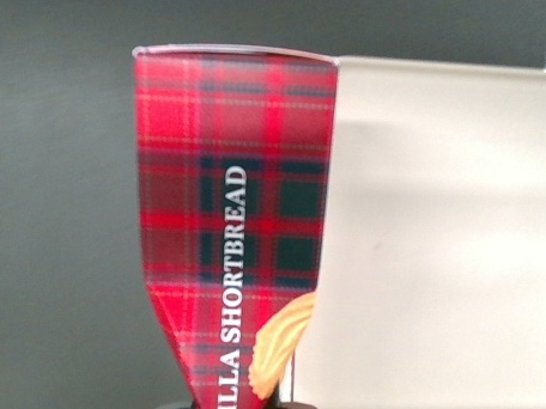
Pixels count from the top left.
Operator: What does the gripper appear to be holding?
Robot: A tartan shortbread package
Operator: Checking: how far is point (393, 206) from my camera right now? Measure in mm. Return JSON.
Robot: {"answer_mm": 338}
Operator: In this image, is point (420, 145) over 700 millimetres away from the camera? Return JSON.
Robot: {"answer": false}
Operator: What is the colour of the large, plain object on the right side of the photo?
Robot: White or off-white
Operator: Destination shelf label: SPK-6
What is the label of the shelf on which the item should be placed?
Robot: The destination shelf label is SPK-6.
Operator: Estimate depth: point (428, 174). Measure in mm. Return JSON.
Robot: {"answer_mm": 337}
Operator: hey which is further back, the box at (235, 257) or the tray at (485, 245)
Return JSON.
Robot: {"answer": "tray"}
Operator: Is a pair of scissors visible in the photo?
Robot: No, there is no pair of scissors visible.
